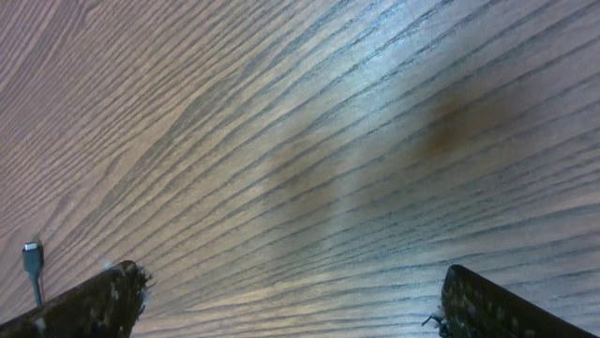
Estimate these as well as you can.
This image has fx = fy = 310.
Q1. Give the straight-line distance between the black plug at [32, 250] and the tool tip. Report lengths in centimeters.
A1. It's 30.3cm.

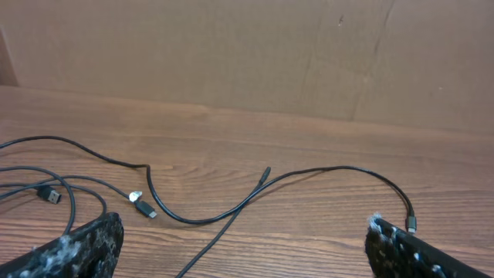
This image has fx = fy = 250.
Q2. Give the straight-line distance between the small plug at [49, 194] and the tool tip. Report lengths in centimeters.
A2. It's 31.9cm.

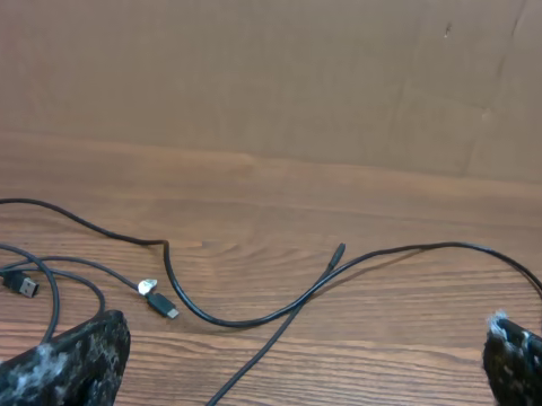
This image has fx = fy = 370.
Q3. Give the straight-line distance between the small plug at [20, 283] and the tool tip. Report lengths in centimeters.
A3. It's 31.9cm.

